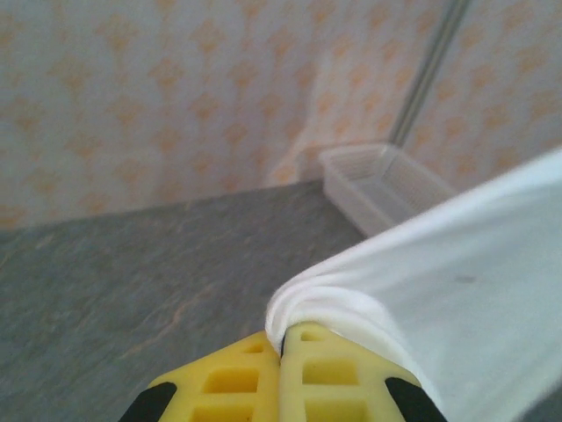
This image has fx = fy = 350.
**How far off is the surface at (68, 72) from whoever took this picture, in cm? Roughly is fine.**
51 cm.

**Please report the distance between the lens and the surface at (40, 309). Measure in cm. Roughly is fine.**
52 cm.

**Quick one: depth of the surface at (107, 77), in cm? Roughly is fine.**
54 cm.

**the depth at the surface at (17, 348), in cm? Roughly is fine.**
47 cm.

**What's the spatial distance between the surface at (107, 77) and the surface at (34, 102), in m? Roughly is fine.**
0.11 m.

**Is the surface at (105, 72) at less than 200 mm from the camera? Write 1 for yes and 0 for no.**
0

